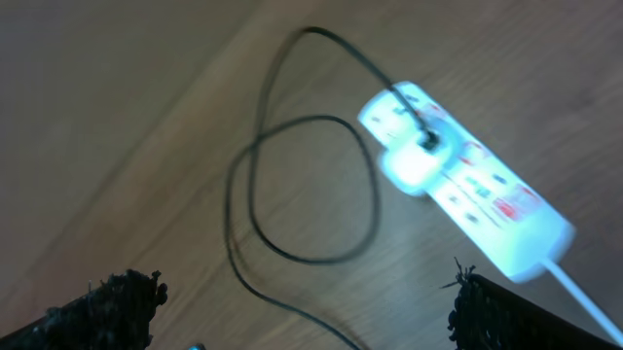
Q: How far away from the viewer does point (91, 189) sit? Use metres.
A: Approx. 0.56 m.
Q: Tell me the distance between the camera and point (331, 60). Use metres.
A: Approx. 0.39 m.
Q: Distance from camera: which is greater, point (16, 210) or point (521, 62)?
A: Point (16, 210).
Q: How much farther off is point (55, 160) than point (125, 325)? Use metres.
A: Approx. 0.40 m.
